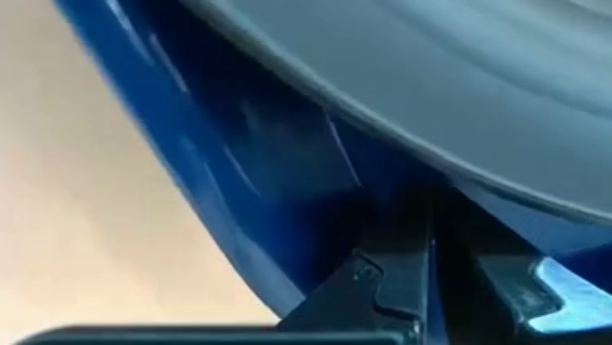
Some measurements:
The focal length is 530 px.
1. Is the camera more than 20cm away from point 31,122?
no
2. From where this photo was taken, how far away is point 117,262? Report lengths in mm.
127mm
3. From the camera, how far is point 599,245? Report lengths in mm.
119mm
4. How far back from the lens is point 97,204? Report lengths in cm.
12.0cm
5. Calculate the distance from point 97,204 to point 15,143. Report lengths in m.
0.019m
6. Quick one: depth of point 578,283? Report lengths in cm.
6.4cm
